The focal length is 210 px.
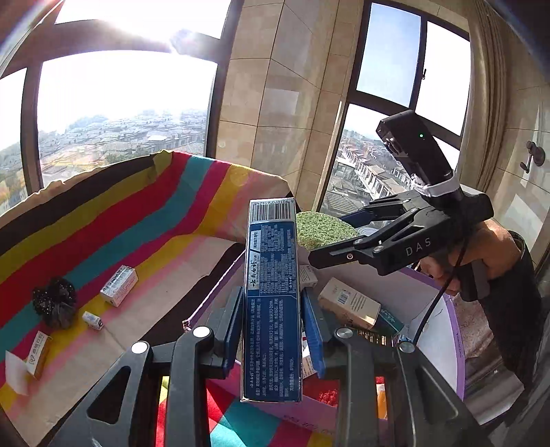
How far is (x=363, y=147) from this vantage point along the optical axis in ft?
4.341

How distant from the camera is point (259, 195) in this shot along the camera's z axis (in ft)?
1.344

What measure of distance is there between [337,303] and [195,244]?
298mm

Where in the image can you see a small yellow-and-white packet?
[36,354]

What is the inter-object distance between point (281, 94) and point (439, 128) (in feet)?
3.770

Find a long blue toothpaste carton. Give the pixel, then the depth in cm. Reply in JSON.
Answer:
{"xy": [272, 303], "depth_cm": 10.4}

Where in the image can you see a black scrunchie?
[55, 306]

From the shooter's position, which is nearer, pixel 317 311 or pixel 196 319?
pixel 317 311

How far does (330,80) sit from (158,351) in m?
1.522

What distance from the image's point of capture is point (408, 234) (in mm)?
136

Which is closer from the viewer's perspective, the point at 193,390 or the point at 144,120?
the point at 193,390

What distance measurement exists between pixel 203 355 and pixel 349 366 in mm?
53

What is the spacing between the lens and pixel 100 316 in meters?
0.226

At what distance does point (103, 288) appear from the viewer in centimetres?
24.5

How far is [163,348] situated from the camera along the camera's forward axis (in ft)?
0.221

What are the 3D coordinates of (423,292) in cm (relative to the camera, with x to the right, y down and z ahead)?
(24.9, 10.0, 27.4)

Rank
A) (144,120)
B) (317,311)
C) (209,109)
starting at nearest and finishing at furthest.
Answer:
(317,311) < (144,120) < (209,109)

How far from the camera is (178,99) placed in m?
0.622

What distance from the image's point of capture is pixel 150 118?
56.8 cm

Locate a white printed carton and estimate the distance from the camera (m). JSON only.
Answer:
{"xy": [119, 285], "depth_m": 0.259}

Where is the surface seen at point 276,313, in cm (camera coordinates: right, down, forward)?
(0.2, 4.1, 10.1)
